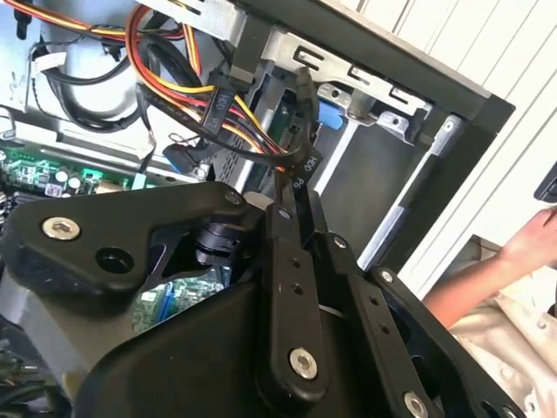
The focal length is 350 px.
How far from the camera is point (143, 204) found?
0.291 ft

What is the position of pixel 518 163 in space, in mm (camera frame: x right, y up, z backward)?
(302, 57, -428)

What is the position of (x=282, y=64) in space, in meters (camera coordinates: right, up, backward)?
(0.002, 0.054, -0.130)

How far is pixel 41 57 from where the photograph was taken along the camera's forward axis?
21.6 centimetres

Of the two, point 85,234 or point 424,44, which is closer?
point 85,234

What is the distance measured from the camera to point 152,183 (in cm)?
30.8

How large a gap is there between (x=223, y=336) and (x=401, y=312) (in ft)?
0.191

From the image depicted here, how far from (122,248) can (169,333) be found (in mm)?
21

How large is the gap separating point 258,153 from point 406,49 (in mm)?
72

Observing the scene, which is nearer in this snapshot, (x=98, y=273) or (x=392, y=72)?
(x=98, y=273)

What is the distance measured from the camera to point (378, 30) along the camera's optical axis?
127 mm

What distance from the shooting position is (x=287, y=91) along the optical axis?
157 mm

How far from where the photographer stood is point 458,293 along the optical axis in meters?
0.694

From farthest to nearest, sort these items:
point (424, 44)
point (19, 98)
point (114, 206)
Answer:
point (424, 44) → point (19, 98) → point (114, 206)

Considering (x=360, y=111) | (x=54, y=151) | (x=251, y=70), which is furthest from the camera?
(x=54, y=151)

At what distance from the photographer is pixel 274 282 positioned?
0.264 feet

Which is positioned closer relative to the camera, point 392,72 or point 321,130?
point 392,72

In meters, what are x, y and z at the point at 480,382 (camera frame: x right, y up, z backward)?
(0.050, -0.043, -0.083)

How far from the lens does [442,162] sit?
17.0 cm

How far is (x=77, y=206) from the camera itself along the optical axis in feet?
0.252

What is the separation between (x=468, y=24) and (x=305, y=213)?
0.296 m

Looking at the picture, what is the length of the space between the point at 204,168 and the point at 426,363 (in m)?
0.193

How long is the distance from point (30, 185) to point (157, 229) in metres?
0.256
